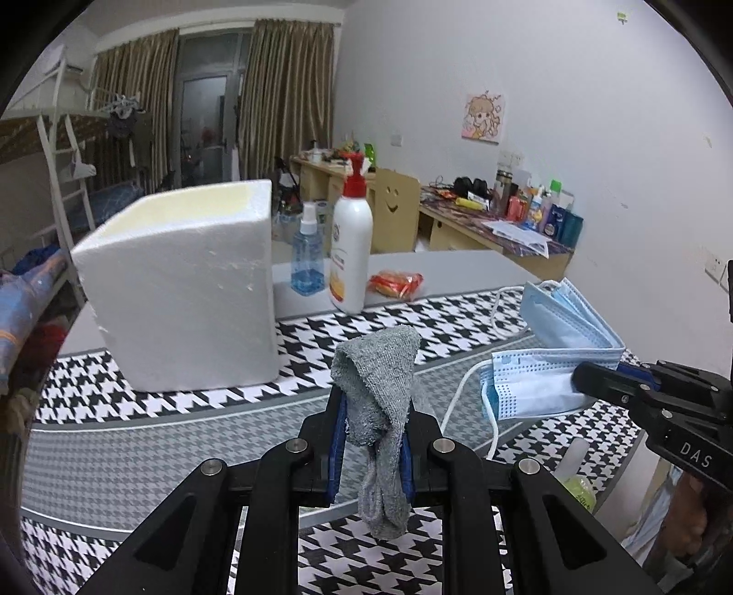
Based on this photo, what's the distance between the open-topped foam box seen at (183, 283) and the grey sock seen at (383, 412)? -> ~17.1 cm
Depth order question: does the grey sock seen at (383, 412) come after the open-topped foam box seen at (183, 283) going away from the camera? -> Nope.
How far back from the lens is point (466, 368)? -> 30.6 cm from the camera.
Camera-to-point (409, 198) range? -> That's 105.3 cm.
Range to point (263, 344)? -> Approximately 22.6 cm.
From where this photo was taken, how far away is point (601, 286)? -> Estimated at 88.3 cm.
